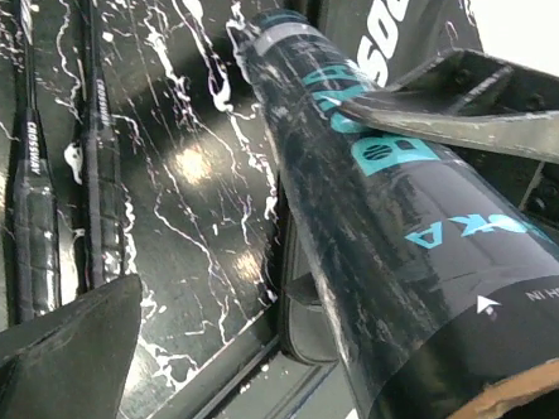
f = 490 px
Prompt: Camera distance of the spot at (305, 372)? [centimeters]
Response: 47.4

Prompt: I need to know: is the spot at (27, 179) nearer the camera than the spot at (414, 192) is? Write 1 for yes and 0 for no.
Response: 0

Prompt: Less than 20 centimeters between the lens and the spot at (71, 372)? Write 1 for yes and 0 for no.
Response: 1

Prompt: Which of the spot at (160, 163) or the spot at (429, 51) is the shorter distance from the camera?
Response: spot at (160, 163)

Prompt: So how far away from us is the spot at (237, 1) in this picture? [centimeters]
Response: 42.8

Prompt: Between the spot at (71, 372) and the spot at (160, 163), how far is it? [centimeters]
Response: 29.3

